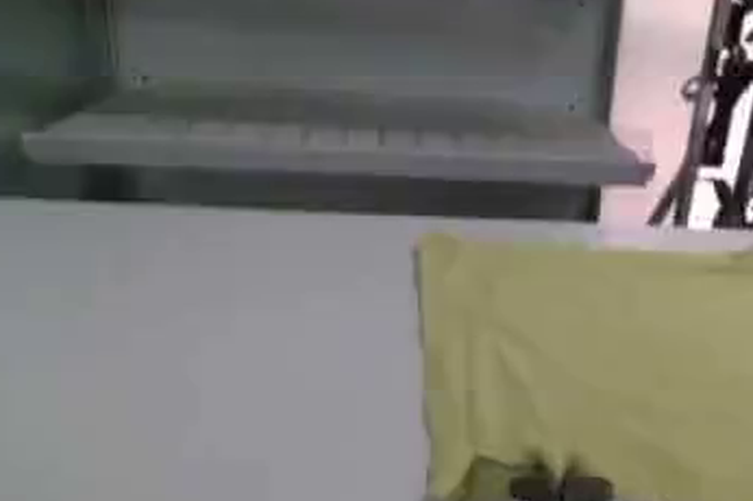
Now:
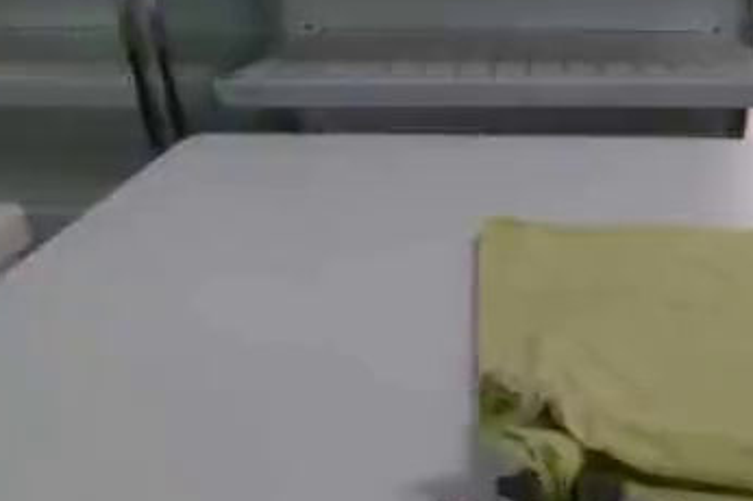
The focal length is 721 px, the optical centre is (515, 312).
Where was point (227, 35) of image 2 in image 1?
[42, 82]
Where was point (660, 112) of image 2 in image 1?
[517, 184]
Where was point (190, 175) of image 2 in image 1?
out of view
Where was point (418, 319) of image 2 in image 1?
[196, 439]
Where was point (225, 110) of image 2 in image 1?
[33, 164]
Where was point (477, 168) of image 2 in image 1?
[301, 248]
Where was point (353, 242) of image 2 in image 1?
[134, 338]
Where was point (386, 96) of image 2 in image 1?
[223, 158]
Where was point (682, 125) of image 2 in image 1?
[539, 197]
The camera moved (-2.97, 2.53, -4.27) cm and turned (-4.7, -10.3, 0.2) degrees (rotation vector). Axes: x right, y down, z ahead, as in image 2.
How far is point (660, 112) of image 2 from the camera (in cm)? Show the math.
Match in image 1: (517, 184)
Lens distortion: small
Without the rotation = (517, 184) rotated by (4.7, 10.3, -0.2) degrees = (649, 119)
Disparity in x = 649 - 660 = -11 px
Pixels from centre = 649 - 515 = 134 px
Depth = (focal length * move right - pixels from centre * move ahead) / disparity = (721 * (-2.97) - 134 * (-4.27)) / (-11) = (-2141.37 - (-572.18)) / (-11) = -1569.19 / (-11) = 142.7 cm
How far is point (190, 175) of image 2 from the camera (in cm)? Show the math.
Match in image 1: out of view, so can't triangulate
Depth: about 56.2 cm
